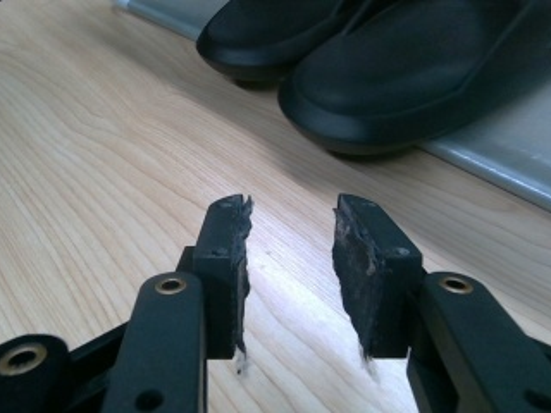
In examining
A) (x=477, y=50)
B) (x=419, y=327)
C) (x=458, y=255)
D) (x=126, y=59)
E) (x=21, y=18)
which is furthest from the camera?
(x=21, y=18)

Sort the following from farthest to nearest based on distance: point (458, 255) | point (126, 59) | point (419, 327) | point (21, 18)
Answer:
point (21, 18)
point (126, 59)
point (458, 255)
point (419, 327)

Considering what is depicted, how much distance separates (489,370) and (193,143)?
8.25 inches

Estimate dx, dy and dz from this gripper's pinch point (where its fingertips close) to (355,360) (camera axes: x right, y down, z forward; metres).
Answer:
(0.027, 0.054, 0.035)

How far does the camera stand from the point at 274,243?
184 mm

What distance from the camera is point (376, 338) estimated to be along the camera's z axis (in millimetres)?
78

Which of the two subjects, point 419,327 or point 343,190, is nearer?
point 419,327

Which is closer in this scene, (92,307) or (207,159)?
(92,307)

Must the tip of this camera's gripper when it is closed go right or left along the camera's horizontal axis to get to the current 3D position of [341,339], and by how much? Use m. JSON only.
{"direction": "right", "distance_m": 0.022}

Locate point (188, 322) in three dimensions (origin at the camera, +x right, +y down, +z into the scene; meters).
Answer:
(-0.014, 0.019, 0.061)

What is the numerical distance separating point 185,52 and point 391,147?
0.664 feet

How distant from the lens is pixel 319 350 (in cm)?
15.1

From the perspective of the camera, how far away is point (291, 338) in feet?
0.510

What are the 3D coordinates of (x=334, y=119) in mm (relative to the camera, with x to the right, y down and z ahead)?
(28, -41, 178)

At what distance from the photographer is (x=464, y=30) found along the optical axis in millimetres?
207

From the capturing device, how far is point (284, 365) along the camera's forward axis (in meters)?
0.149

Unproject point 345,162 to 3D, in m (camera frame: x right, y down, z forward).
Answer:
(0.039, -0.024, 0.210)

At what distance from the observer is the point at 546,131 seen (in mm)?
201

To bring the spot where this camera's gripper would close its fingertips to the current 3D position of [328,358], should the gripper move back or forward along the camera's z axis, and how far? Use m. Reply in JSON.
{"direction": "forward", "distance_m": 0.036}

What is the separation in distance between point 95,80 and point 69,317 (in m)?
0.203

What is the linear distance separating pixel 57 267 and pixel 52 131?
121 millimetres

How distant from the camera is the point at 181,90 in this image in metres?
0.271

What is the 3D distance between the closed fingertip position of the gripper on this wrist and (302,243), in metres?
0.071

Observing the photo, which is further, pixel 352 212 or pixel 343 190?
pixel 343 190

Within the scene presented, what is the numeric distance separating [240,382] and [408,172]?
0.132 m

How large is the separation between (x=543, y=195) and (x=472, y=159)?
0.113ft

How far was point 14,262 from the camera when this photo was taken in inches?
7.77
